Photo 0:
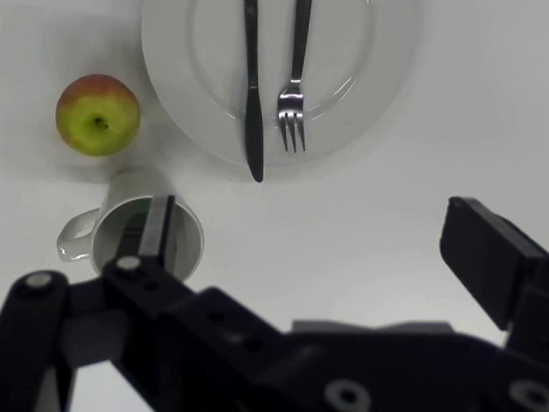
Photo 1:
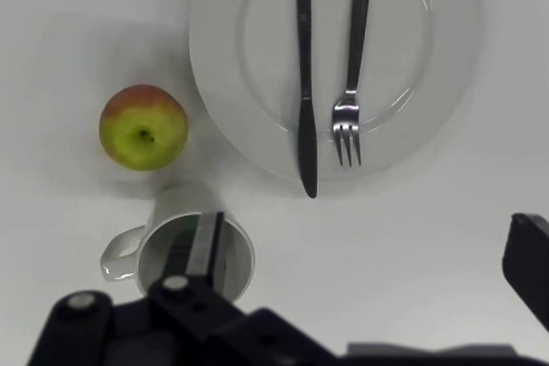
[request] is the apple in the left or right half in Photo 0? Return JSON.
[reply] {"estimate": "left"}
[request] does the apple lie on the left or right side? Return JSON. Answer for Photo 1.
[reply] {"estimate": "left"}
